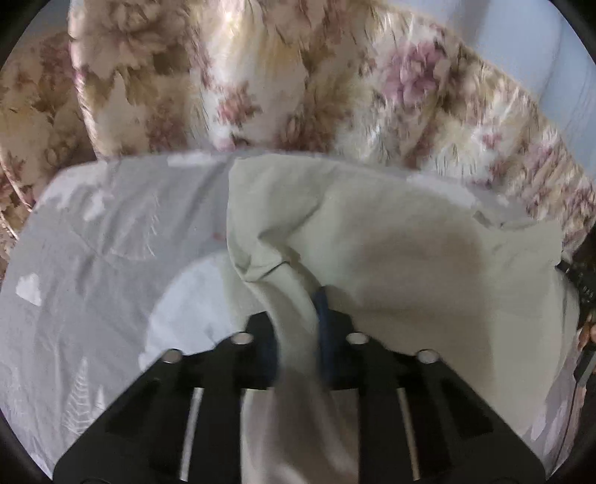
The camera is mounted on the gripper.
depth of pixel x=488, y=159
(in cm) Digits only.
33.4

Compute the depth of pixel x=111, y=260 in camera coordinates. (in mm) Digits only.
159

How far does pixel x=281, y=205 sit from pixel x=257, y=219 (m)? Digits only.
0.018

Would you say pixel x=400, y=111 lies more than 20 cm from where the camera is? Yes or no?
yes

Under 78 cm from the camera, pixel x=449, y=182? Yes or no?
yes

